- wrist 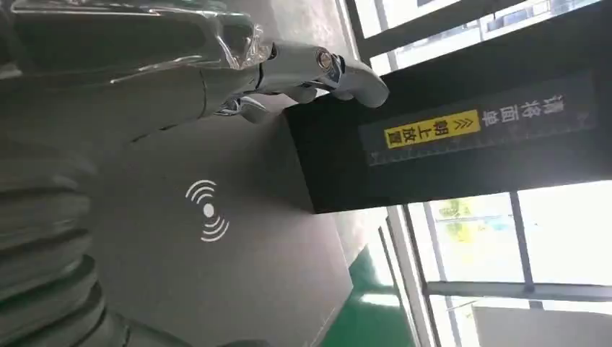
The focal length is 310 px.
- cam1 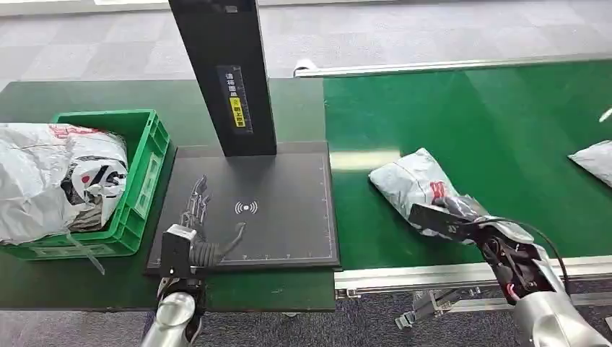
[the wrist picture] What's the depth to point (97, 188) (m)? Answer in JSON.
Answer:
{"answer_m": 0.189}
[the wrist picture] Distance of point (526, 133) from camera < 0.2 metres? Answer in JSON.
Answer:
{"answer": false}
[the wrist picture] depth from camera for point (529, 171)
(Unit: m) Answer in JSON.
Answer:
{"answer_m": 0.288}
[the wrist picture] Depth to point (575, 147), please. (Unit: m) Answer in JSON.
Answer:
{"answer_m": 0.268}
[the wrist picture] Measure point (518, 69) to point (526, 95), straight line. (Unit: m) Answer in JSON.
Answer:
{"answer_m": 0.024}
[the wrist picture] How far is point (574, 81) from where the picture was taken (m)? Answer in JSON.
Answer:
{"answer_m": 0.256}
